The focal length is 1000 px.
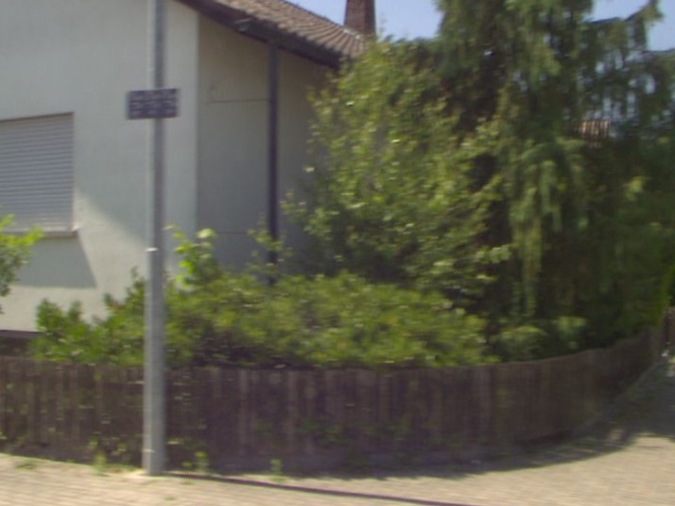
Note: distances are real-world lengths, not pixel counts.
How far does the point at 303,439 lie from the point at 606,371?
4092 millimetres

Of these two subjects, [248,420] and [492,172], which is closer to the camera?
[248,420]

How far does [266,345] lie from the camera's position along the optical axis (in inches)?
290

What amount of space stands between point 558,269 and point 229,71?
4.07 metres

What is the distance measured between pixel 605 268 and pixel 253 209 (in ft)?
12.6

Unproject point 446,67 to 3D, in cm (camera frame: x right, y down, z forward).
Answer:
(113, -189, 1078)

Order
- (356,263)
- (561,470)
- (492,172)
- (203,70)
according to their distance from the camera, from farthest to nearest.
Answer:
(492,172), (203,70), (356,263), (561,470)

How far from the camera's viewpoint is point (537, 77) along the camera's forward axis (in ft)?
33.6

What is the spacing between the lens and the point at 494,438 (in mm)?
7908

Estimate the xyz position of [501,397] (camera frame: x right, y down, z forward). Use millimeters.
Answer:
(1277, 1101, 7984)

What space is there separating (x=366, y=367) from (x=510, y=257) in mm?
2872

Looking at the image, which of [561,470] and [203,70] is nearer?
[561,470]

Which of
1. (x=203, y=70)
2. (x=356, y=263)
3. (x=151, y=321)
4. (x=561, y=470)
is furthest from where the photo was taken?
(x=203, y=70)

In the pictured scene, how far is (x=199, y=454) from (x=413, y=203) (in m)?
3.25

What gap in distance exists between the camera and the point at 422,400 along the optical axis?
7.57 m

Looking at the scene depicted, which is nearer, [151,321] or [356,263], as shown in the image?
[151,321]

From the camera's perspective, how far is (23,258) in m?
11.6

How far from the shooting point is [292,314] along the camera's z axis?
7.58 m

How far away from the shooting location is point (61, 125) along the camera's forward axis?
11534 mm

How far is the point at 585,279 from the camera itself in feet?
34.3

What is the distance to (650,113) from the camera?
1169 cm

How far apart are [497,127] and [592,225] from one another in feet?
5.99

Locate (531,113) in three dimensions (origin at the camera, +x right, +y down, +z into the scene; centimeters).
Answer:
(200, -140, 1073)
